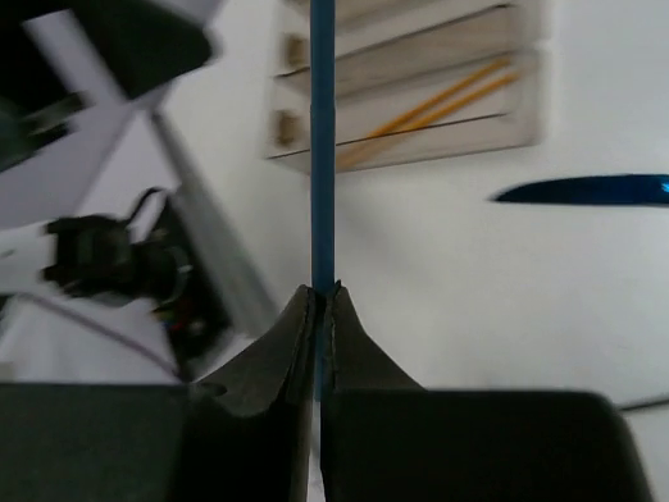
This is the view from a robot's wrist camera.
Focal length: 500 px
- Point [408, 342] vs point [282, 220]: is the first one farther from the camera? Answer yes or no.
- no
- For my depth test, please say which of point [576, 347] and point [122, 363] is the farther object.
- point [122, 363]
- Point [222, 196] or point [19, 320], farther from camera?
- point [19, 320]
- Distance from camera to point [397, 227]: does it exceed 50 centimetres? Answer yes or no.
- no
- Measure point [19, 320] to point [282, 220], straight line. Round it. Don't use digits.
- sixty-five centimetres
- distance point [222, 196] and point [122, 363]
Round it. Don't use digits.
- twenty-six centimetres
- What is the distance between point [576, 347] and point [408, 342], measured point to point? Round it. Don't use digits.
- twelve centimetres
